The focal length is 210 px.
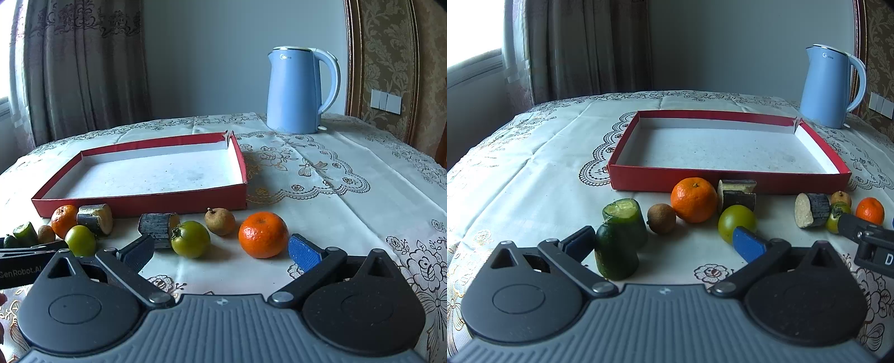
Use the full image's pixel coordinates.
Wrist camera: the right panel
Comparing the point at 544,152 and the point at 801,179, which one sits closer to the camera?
the point at 801,179

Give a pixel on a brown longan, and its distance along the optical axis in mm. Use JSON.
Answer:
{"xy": [661, 219], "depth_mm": 172}

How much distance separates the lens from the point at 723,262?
0.501ft

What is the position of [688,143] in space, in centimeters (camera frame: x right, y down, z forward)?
(3.6, -5.2, 31.4)

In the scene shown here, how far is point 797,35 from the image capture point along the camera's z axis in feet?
2.465

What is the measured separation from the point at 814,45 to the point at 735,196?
55.9 cm

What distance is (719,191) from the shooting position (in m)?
0.195

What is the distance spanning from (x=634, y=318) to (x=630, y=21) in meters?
1.330

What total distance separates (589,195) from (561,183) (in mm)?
50

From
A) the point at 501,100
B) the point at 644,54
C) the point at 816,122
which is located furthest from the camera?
the point at 644,54

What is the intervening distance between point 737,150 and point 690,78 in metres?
1.052

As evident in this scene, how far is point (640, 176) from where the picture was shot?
21.2cm

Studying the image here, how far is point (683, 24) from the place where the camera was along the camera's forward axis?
3.291 ft

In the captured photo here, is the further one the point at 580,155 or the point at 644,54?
the point at 644,54

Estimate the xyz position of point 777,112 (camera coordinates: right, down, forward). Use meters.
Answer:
(0.304, -0.176, 0.483)

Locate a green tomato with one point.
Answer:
(736,222)

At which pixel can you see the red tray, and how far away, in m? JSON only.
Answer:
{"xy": [700, 173], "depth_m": 0.200}

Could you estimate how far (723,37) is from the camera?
3.153ft

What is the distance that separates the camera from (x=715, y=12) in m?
0.892

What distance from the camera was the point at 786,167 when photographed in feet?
0.859
